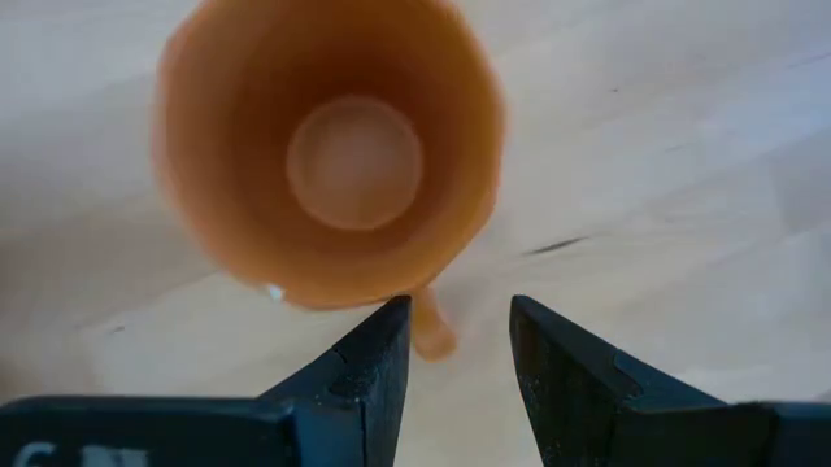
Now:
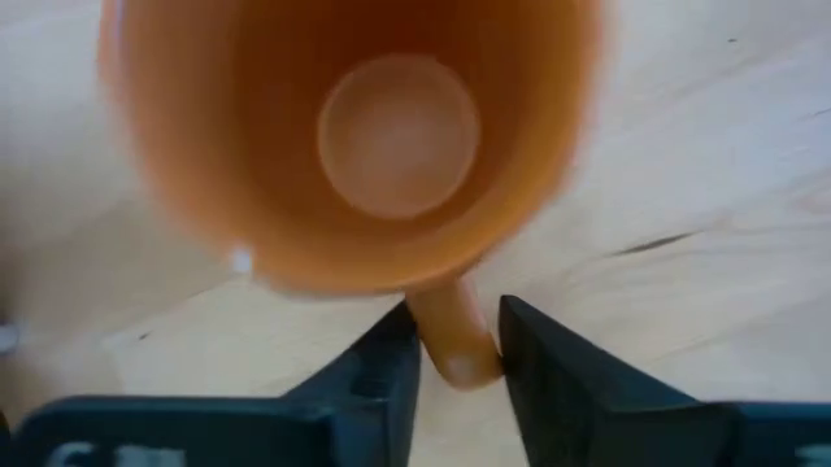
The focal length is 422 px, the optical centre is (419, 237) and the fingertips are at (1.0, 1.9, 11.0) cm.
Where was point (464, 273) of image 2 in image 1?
[427, 285]
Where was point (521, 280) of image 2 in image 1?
[458, 275]
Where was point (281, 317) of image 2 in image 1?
[257, 308]
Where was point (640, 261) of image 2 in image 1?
[545, 259]
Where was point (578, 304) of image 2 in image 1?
[502, 291]
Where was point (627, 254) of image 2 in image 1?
[536, 254]
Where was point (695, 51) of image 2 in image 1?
[587, 96]
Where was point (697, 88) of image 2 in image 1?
[588, 126]
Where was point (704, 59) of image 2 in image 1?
[592, 103]
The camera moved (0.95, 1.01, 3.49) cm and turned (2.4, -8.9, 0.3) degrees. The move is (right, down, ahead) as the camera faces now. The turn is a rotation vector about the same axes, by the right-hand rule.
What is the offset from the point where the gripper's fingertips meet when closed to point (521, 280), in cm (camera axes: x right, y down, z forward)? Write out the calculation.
Match in image 1: (458, 275)
Lens distortion: small
Corrected for the turn = (458, 275) rotated by (-2.4, 8.9, -0.3) degrees = (526, 294)
Shift in y = 294 - 280 = 14 px
Pixels from centre = 294 - 237 = 57 px
Depth = (focal length * move down - pixels from centre * move ahead) / shift = (422 * 1.01 - 57 * 3.49) / 14 = (426.22 - 198.93) / 14 = 227.29 / 14 = 16.2 cm
Right of the camera = (x - centre x) * depth / focal length = (521 - 419) * 16.2 / 422 = 3.9 cm
Down from the camera = (y - centre y) * depth / focal length = (280 - 237) * 16.2 / 422 = 1.7 cm
From the fingertips = (right, down, depth) - fingertips = (3.9, 1.7, 16.2) - (1.0, 1.9, 11.0) = (2.9, -0.2, 5.2) cm
Between the fingers? no
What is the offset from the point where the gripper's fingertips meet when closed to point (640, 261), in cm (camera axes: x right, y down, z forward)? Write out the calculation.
Match in image 1: (545, 259)
Lens distortion: small
Corrected for the turn = (545, 259) rotated by (-2.4, 8.9, -0.3) degrees = (621, 278)
Shift in x = 621 - 640 = -19 px
Pixels from centre = 621 - 419 = 202 px
Depth = (focal length * move right - pixels from centre * move ahead) / shift = (422 * 0.95 - 202 * 3.49) / (-19) = (400.9 - 704.98) / (-19) = -304.08 / (-19) = 16.0 cm
Right of the camera = (x - centre x) * depth / focal length = (640 - 419) * 16.0 / 422 = 8.4 cm
Down from the camera = (y - centre y) * depth / focal length = (261 - 237) * 16.0 / 422 = 0.9 cm
From the fingertips = (right, down, depth) - fingertips = (8.4, 0.9, 16.0) - (1.0, 1.9, 11.0) = (7.4, -1.0, 5.0) cm
Between the fingers? no
